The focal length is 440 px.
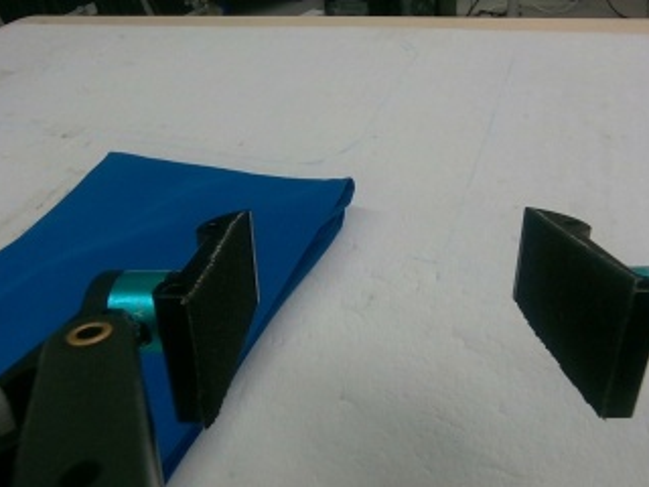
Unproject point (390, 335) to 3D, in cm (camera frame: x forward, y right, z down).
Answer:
(16.8, 2.5, 3.5)

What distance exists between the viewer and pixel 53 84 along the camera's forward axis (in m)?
0.43

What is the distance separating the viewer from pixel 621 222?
0.19m

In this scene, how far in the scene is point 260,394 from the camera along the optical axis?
162mm

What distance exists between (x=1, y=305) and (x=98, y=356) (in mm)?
194

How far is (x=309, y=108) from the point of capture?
1.002 feet

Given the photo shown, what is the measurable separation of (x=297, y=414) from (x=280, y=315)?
1.73 inches

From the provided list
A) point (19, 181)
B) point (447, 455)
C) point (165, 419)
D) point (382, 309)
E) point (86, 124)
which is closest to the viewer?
point (447, 455)

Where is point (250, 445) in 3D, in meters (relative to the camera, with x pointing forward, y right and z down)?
(0.149, -0.025, 0.068)

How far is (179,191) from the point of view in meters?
0.25

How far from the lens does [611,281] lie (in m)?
0.07

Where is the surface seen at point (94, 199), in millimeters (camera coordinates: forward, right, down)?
(257, -131, -25)

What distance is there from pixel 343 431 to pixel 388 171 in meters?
0.14

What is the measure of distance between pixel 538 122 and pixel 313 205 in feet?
0.47

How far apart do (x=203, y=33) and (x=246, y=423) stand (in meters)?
0.42

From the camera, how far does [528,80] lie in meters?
0.28

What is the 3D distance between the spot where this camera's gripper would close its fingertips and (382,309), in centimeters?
6.9

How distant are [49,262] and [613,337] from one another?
24.5 centimetres

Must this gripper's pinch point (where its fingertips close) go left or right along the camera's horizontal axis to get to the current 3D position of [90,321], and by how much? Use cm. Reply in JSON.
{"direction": "left", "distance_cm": 5.0}

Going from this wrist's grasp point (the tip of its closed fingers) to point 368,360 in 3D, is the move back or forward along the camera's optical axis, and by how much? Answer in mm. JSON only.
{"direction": "forward", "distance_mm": 51}

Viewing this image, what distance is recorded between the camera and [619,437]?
0.13 metres

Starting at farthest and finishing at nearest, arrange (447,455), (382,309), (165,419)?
(382,309) > (165,419) > (447,455)

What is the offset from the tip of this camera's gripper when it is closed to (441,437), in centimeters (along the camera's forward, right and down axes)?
(2.7, 2.4, 5.5)

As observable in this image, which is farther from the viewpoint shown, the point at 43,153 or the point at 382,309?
the point at 43,153

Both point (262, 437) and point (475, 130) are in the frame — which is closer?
point (262, 437)

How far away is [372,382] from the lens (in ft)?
0.51

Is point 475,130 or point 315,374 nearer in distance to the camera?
point 315,374
